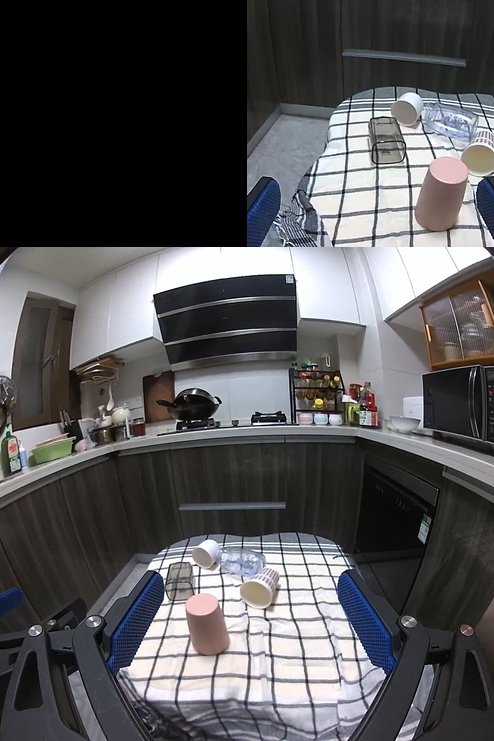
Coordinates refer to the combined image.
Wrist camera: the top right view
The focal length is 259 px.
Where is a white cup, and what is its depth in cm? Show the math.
Location: (406, 109)
Edges: (398, 98), (419, 119)
Size in pixels = sqrt((419 - 398)^2 + (119 - 98)^2) = 30 px
Real size: about 7.0 cm
Distance from the camera = focal length * real size / size in pixels = 259 * 7.0 / 30 = 60.4 cm
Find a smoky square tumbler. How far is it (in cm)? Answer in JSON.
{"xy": [386, 140], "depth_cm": 49.3}
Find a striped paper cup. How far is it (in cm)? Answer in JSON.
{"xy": [480, 153], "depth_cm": 46.7}
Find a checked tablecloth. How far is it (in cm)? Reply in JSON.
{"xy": [423, 243], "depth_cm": 35.7}
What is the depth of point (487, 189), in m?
0.10
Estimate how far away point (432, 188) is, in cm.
34.9
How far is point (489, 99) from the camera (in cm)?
74.6
